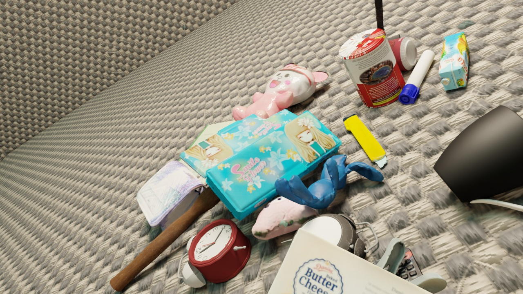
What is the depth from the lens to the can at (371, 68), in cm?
69.1
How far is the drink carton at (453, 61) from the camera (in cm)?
64.1
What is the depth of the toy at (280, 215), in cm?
57.8
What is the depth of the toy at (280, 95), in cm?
86.1
